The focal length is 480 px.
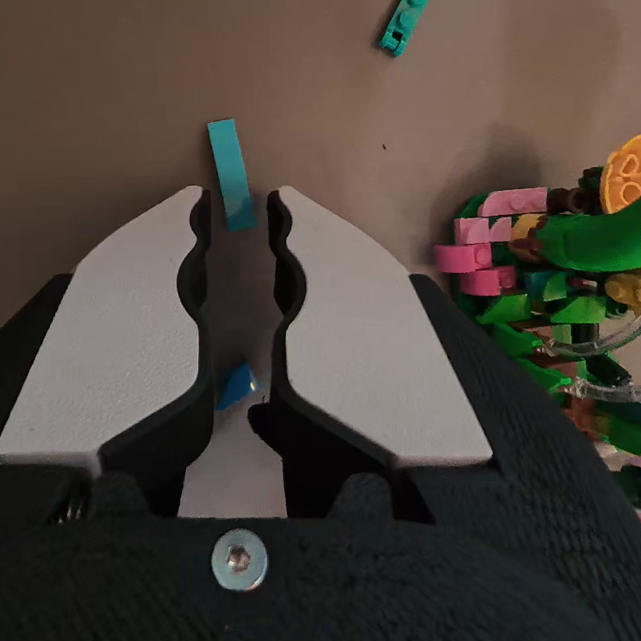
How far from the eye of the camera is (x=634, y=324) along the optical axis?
12.7 centimetres

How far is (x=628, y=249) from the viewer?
0.131 m

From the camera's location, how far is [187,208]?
0.108m

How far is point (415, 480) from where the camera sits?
0.070 metres

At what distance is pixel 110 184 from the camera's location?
0.131 m

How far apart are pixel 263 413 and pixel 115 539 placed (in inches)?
4.27

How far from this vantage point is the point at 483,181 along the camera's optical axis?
168 millimetres

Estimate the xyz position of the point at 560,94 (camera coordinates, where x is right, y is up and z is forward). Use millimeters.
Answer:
(80, 79, 169)

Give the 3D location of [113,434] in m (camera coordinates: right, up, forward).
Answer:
(-0.029, -0.015, 0.066)

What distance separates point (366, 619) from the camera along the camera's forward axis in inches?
2.11

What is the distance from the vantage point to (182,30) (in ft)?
0.414

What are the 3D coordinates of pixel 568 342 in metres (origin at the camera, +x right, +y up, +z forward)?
(0.070, -0.003, 0.161)

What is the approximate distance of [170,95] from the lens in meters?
0.130
